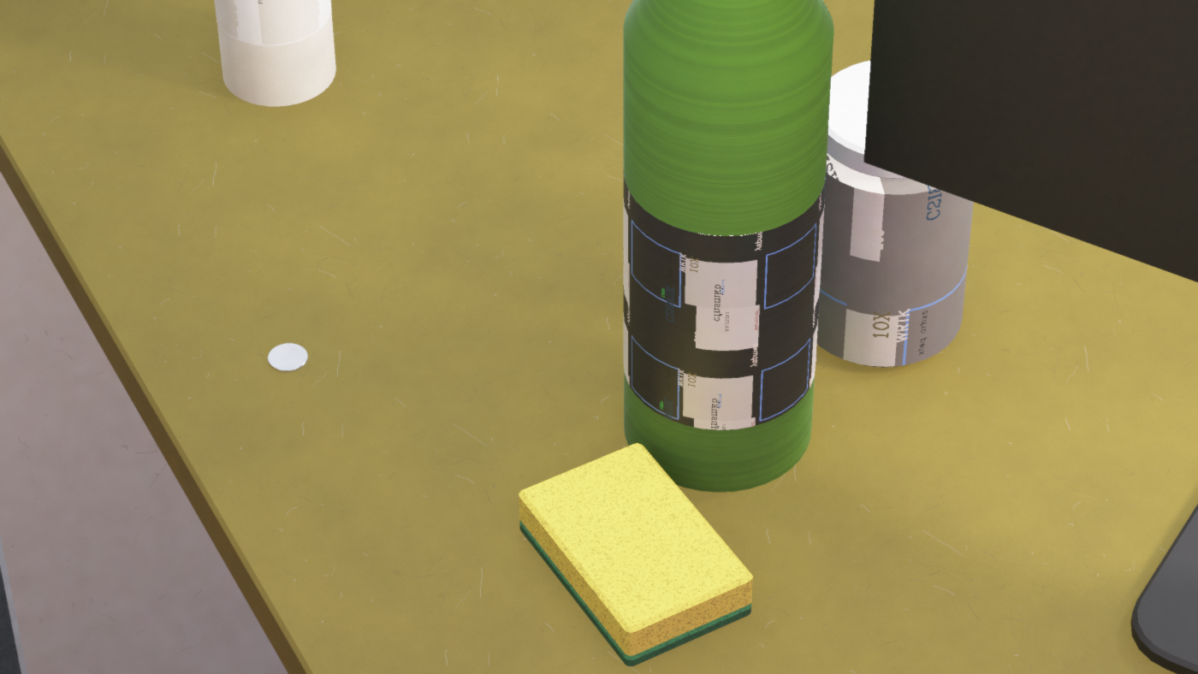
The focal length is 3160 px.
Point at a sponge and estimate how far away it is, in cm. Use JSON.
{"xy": [635, 554], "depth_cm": 138.3}
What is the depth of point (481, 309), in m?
1.54
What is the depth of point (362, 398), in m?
1.49
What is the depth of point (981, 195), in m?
1.36
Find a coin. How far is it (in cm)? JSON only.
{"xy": [287, 357], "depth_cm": 151.1}
